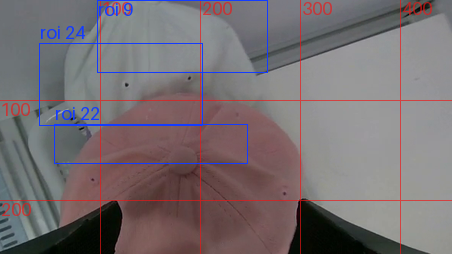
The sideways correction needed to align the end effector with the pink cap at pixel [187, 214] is 11 mm left.
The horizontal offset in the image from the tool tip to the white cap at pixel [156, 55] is 41 mm left.
